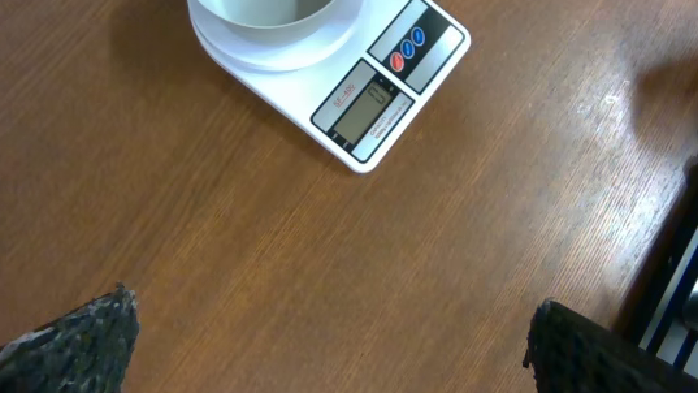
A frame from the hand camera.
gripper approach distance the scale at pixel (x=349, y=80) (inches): 10.3
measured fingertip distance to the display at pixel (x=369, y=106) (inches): 10.0
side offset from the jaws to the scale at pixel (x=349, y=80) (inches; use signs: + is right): +0.3
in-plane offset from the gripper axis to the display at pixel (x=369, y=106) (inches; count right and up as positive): (+0.9, -1.1)
